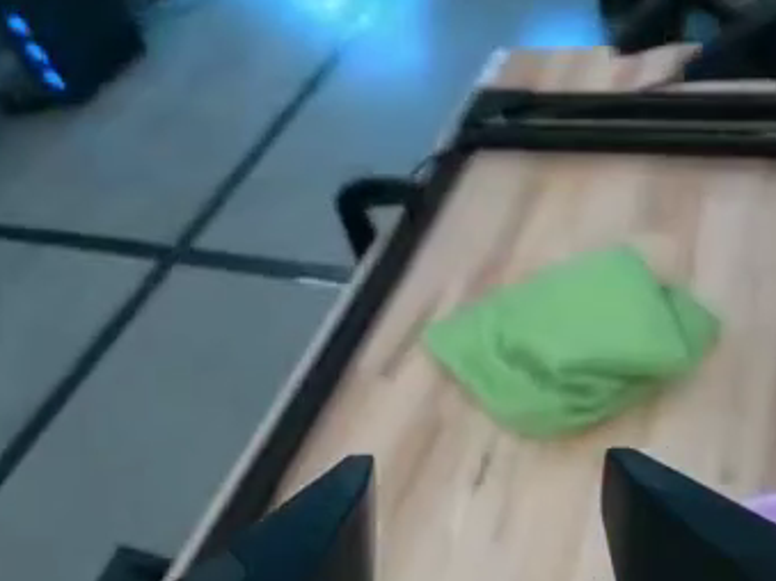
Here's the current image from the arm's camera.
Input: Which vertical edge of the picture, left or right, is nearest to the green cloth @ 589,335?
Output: Right.
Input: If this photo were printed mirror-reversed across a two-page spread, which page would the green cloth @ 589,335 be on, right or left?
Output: Left.
